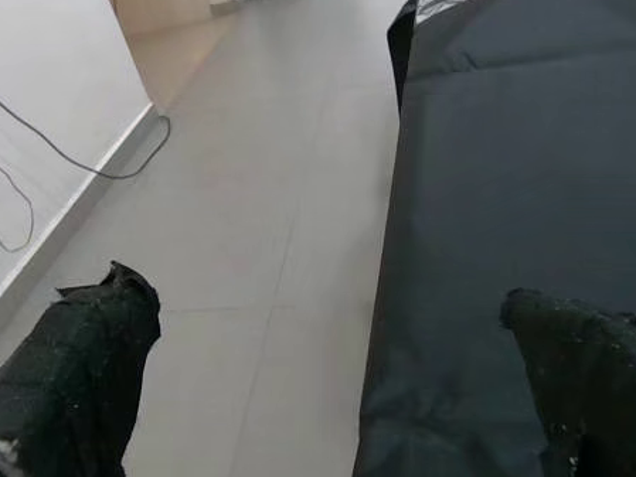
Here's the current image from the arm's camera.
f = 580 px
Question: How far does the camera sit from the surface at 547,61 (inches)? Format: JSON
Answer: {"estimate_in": 10.8}

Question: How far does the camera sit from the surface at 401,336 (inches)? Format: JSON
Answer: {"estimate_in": 6.3}

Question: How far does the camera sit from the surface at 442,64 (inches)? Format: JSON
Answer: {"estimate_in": 11.8}

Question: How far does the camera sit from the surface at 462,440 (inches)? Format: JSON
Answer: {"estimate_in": 5.2}

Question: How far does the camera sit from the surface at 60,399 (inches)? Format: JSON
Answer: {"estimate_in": 2.6}

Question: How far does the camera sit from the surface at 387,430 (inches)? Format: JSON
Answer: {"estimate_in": 5.4}

